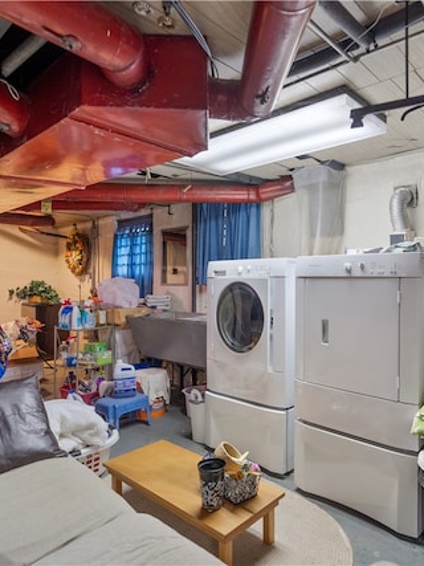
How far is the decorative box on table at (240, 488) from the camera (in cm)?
180.4
